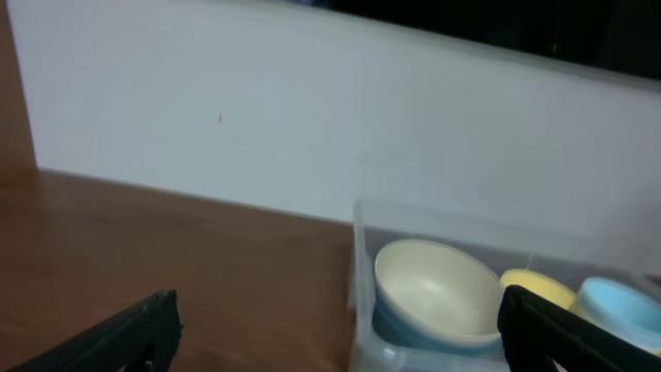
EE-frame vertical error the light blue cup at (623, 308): 19.8 centimetres down
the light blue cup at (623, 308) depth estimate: 35.1 centimetres
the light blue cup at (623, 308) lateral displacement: 30.7 centimetres to the right
